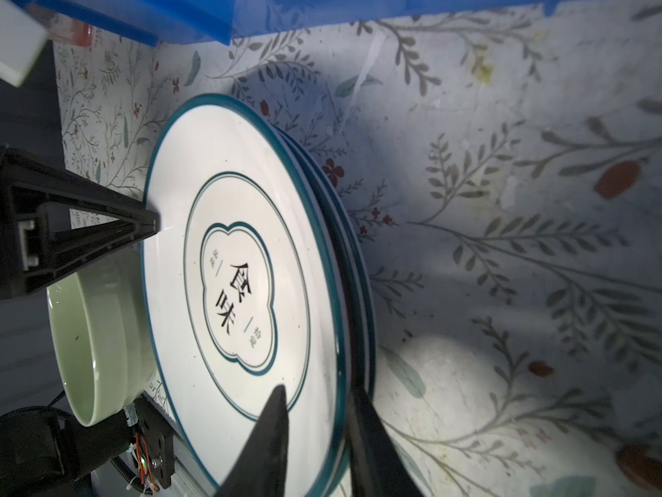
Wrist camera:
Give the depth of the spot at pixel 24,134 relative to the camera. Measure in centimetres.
44.3 centimetres
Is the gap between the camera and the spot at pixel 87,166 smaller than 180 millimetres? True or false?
False
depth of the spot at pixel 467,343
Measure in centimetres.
11.3 centimetres
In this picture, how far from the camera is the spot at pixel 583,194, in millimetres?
89 millimetres
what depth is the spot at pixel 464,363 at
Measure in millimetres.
114 millimetres
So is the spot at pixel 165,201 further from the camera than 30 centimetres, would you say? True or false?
False
